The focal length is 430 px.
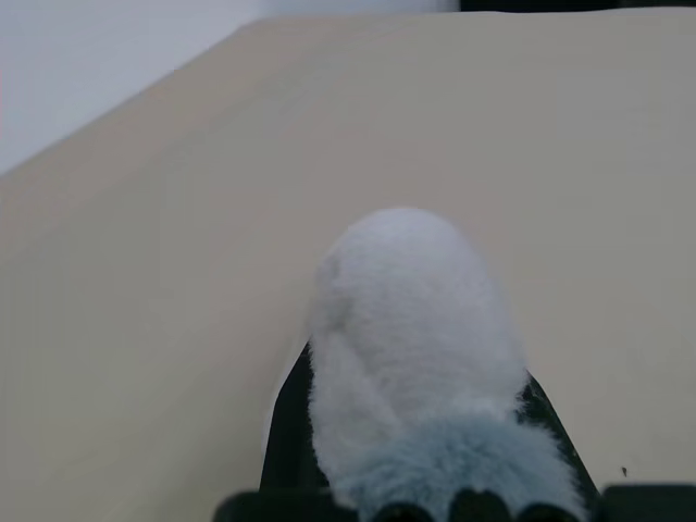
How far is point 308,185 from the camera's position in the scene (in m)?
0.28

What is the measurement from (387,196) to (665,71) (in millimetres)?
220

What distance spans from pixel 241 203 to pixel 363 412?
0.24 meters

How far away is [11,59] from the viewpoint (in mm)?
407

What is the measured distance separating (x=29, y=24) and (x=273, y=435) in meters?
0.52

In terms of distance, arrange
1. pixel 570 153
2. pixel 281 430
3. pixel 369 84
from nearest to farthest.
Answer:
pixel 281 430 → pixel 570 153 → pixel 369 84

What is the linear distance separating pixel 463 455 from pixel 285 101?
37.6cm

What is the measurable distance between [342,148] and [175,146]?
160 millimetres

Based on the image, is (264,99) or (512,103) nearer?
(512,103)

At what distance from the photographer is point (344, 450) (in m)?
0.06

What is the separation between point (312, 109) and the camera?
1.189 ft

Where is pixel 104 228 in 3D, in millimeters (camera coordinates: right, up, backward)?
(-173, 24, -301)

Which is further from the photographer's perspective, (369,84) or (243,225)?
(369,84)

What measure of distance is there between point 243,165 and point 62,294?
0.15 metres

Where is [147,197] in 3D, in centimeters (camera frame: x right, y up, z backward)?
(-15.0, 4.9, -31.8)

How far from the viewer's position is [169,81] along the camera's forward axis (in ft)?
1.60

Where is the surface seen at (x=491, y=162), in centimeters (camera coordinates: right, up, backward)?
(8.9, 6.2, -26.2)

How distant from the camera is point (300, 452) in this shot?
0.07 meters

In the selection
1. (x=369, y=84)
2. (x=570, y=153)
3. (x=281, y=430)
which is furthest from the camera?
(x=369, y=84)

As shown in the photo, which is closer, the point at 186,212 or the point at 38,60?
the point at 186,212

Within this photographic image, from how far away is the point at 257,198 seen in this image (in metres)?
0.28

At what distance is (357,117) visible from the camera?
336mm

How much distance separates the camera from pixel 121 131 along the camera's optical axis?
16.47 inches
